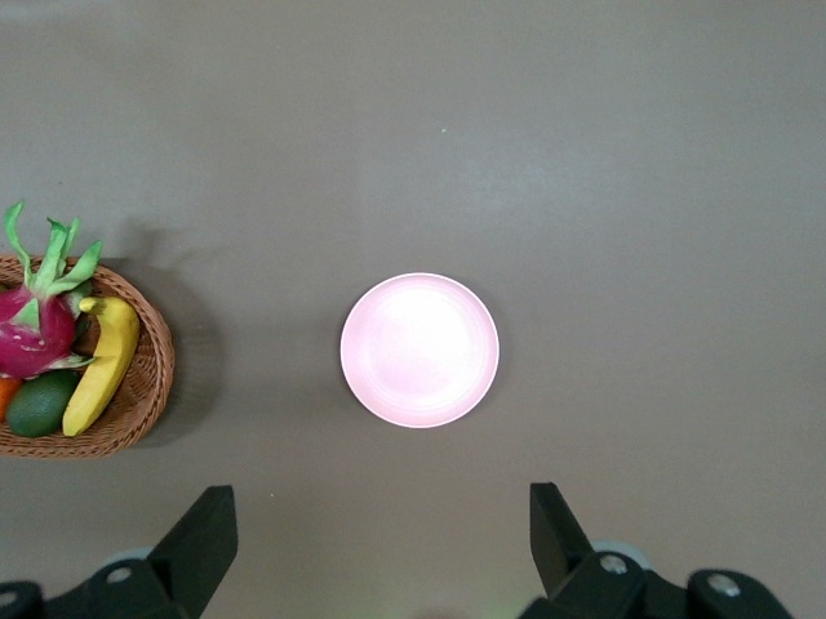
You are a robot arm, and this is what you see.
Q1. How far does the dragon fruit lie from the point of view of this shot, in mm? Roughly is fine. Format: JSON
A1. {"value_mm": 539}

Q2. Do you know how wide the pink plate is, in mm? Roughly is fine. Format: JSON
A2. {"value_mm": 194}

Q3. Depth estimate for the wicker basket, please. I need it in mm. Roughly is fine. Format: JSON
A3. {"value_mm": 640}

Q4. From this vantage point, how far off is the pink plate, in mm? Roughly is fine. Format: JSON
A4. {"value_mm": 631}

